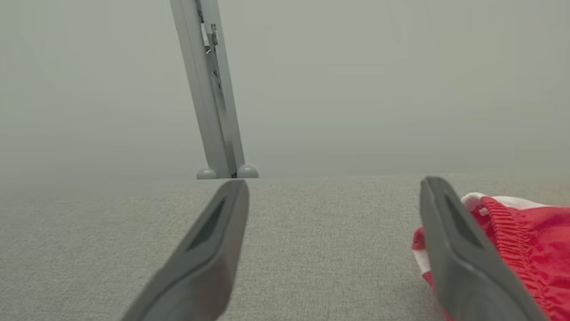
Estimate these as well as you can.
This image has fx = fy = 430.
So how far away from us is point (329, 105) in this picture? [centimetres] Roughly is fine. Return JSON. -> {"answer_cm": 71}
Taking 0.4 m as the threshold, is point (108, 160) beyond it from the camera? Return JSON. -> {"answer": true}
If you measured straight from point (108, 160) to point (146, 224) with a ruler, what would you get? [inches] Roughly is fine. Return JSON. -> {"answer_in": 18}
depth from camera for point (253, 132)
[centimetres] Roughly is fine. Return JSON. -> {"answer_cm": 76}
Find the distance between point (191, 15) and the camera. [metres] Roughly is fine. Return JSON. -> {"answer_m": 0.68}
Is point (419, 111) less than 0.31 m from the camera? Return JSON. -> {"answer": false}
